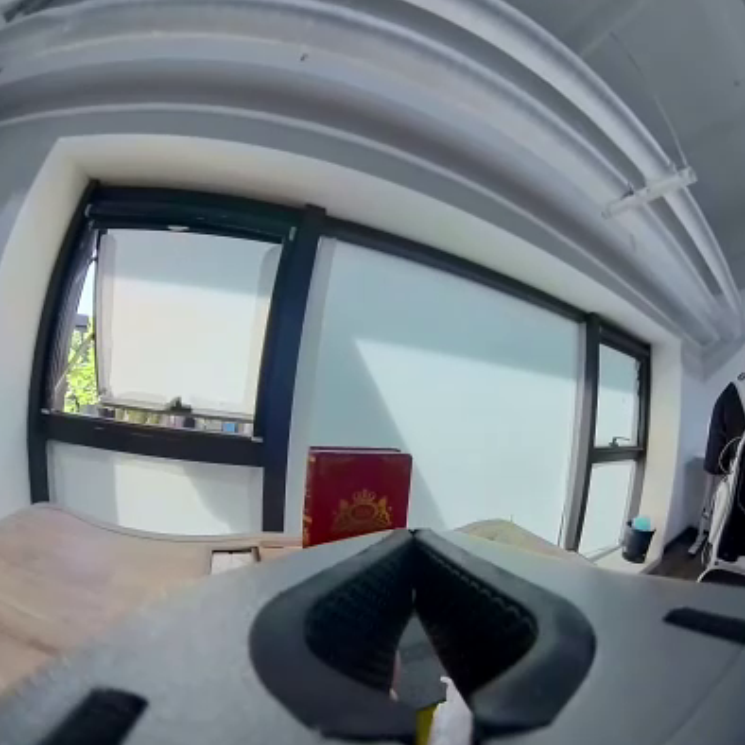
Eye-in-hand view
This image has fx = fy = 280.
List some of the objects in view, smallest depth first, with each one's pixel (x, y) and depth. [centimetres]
1. dark red box: [350, 492], 43.1 cm
2. black trash bin: [636, 539], 159.9 cm

